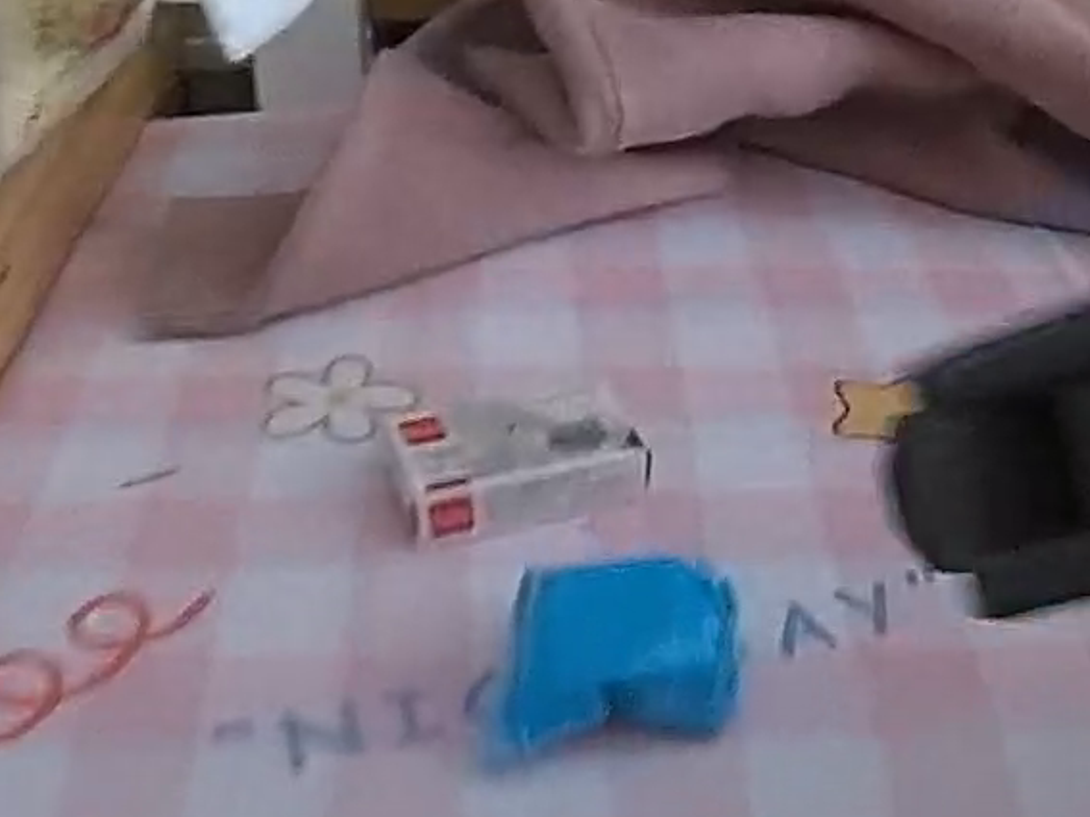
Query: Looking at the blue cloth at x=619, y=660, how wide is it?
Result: around 3.2 cm
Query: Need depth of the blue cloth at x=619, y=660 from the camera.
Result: around 26.4 cm
